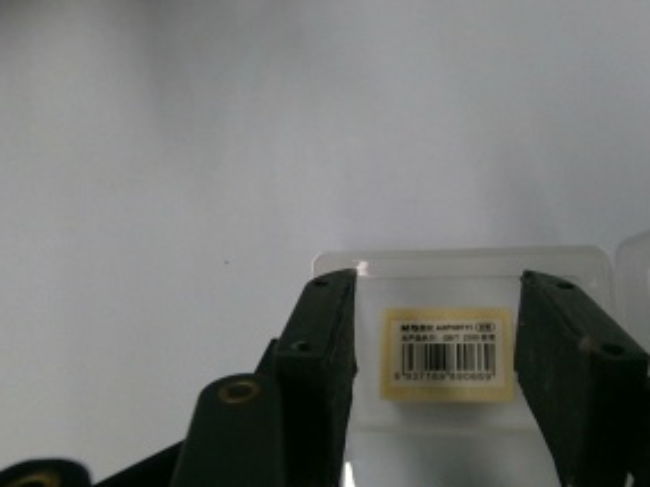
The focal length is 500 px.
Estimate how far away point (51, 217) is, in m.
0.17
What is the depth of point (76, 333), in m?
0.15
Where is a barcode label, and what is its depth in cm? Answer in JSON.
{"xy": [446, 347], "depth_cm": 12.1}
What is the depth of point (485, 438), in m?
0.13
